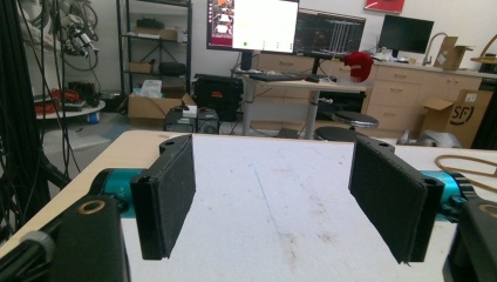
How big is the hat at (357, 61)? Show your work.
True span: about 18.3 cm
Edge pixels: (353, 53), (366, 76)
Span in pixels = sqrt((366 - 353)^2 + (76 - 53)^2) = 26 px
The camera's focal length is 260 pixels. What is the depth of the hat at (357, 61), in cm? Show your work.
Distance from the camera = focal length * true span / span in pixels = 260 * 18.3 / 26 = 183.0 cm
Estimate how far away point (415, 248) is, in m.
0.071
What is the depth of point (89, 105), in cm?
246.1
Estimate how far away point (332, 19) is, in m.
1.827
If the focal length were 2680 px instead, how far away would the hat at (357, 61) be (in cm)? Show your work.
Distance from the camera = focal length * true span / span in pixels = 2680 * 18.3 / 26 = 1886.3 cm
